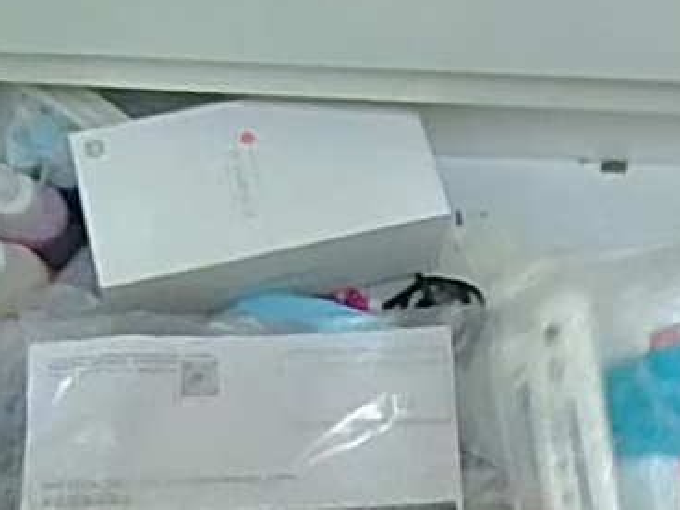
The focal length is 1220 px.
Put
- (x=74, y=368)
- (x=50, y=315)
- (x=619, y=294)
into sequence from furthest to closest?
1. (x=50, y=315)
2. (x=74, y=368)
3. (x=619, y=294)

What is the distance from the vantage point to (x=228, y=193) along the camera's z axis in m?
0.629

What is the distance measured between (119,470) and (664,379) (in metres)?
0.316

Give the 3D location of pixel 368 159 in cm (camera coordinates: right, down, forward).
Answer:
(1.5, -4.9, 63.7)

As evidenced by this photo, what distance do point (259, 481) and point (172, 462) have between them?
0.042 m

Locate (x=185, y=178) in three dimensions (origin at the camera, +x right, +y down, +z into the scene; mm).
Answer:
(-79, -39, 630)

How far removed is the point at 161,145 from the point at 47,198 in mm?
85

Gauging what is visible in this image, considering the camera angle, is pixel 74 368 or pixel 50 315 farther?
pixel 50 315

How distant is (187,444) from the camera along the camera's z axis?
23.01 inches

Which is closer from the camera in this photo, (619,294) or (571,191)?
(619,294)

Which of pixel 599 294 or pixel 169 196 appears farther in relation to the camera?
pixel 169 196

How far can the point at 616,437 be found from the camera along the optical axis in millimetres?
339

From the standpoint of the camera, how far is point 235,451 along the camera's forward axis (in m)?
0.586

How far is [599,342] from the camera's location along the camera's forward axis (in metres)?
0.350

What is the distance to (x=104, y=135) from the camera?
2.090 ft

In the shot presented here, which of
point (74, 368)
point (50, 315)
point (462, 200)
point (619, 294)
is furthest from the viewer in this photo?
point (462, 200)

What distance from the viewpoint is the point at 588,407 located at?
346 millimetres

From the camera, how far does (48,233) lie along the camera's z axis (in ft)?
2.221

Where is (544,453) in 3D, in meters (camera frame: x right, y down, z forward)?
(0.059, 0.058, 0.350)

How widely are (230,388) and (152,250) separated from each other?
0.267 ft

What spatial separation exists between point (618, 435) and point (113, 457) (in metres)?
0.307

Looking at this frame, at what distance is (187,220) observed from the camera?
62.3 cm

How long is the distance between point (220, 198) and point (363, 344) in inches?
4.13
